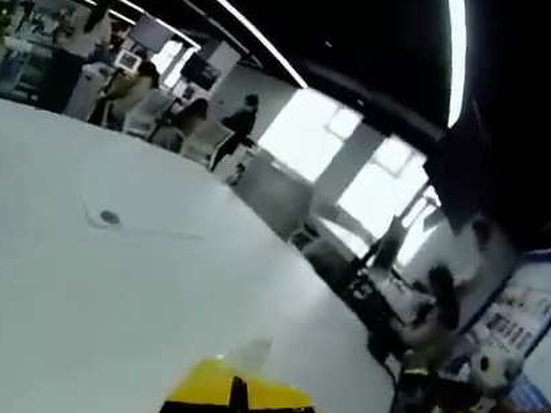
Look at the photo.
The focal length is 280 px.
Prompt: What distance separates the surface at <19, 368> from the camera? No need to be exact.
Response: Around 14 cm

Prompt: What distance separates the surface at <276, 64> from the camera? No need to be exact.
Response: Around 571 cm

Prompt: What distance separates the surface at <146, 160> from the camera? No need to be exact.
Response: Around 85 cm

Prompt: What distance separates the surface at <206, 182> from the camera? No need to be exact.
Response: Around 107 cm

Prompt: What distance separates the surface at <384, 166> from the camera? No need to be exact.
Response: Around 490 cm

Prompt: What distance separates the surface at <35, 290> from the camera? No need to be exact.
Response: Around 22 cm

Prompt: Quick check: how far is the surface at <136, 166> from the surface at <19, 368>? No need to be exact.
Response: Around 68 cm

